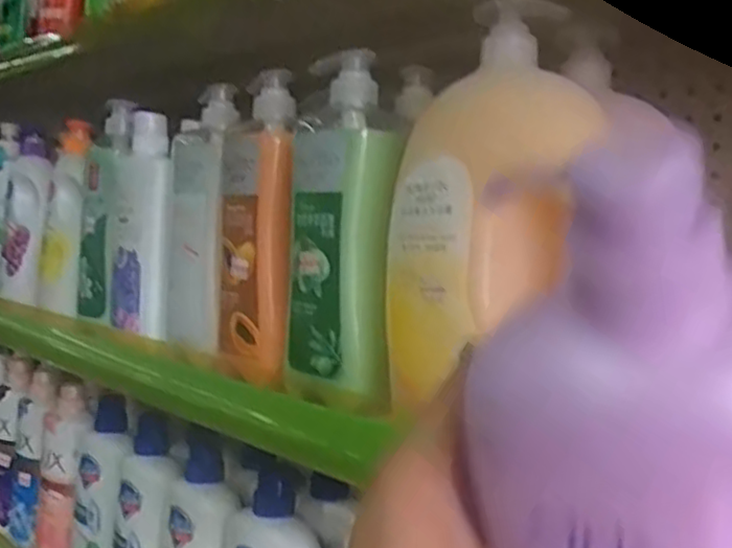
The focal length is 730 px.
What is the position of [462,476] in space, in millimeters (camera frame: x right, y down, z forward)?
(28, 59, 213)

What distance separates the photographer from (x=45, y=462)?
89.0 cm

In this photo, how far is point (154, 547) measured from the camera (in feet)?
2.37

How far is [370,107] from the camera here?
1.786 feet

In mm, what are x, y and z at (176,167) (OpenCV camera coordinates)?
(-176, -98, 680)

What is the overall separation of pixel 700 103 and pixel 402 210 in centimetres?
33.4

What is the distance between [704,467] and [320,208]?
0.37 metres

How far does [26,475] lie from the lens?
0.92 meters

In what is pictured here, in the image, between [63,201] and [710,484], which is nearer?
[710,484]

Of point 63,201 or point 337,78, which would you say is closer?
point 337,78

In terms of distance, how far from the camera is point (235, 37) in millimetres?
874

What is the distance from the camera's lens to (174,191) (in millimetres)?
675

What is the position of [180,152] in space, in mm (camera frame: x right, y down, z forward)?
(-171, -113, 679)

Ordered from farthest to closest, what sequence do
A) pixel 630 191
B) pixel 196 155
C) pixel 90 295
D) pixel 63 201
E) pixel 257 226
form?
pixel 63 201
pixel 90 295
pixel 196 155
pixel 257 226
pixel 630 191

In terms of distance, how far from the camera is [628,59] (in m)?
0.66

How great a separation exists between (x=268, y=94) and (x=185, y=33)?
0.923 ft

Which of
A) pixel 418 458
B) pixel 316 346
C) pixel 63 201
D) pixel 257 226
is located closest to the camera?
pixel 418 458

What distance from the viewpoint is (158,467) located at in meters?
0.72

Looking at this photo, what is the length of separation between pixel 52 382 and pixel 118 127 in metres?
0.36

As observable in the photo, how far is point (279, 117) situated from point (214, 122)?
0.10 meters

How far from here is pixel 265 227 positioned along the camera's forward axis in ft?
1.90

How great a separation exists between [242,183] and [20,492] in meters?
0.59

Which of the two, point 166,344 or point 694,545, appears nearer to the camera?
point 694,545
